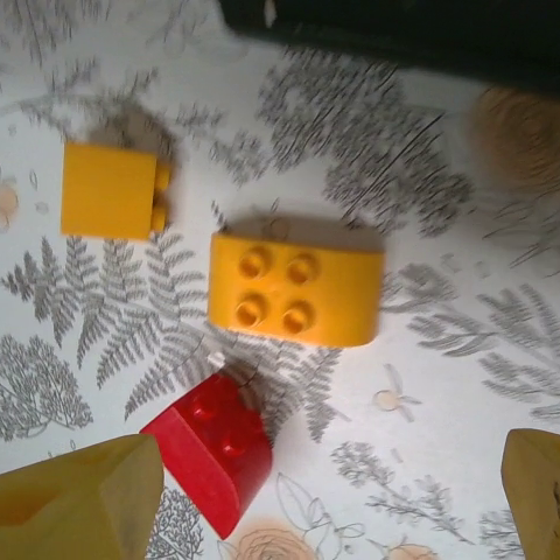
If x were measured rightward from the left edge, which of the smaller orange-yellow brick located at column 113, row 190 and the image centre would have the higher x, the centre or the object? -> The centre.
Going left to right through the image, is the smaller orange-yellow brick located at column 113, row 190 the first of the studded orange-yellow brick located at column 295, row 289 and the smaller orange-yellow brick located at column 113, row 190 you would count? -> Yes.
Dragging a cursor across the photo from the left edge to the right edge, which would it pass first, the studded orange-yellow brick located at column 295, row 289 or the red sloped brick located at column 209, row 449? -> The red sloped brick.
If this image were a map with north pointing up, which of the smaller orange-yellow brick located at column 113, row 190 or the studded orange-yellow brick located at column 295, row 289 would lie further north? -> The smaller orange-yellow brick.
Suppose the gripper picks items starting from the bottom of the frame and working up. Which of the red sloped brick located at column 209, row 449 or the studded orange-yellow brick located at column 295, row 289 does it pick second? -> The studded orange-yellow brick.
